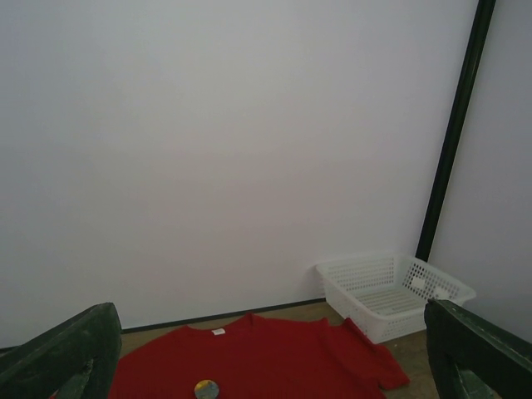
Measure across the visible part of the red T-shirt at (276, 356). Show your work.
Physical size ≈ 55.9 cm
Edge pixels: (125, 356), (391, 356)
Apparent size = 391 - 125 = 266 px
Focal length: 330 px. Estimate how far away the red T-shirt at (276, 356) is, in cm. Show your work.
Depth = focal length × physical size / apparent size = 330 × 55.9 / 266 = 69.3 cm
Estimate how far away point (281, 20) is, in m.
0.681
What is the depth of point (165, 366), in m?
0.634
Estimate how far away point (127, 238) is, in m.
0.699
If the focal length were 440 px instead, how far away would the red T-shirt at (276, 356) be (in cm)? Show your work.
Depth = focal length × physical size / apparent size = 440 × 55.9 / 266 = 92.5 cm
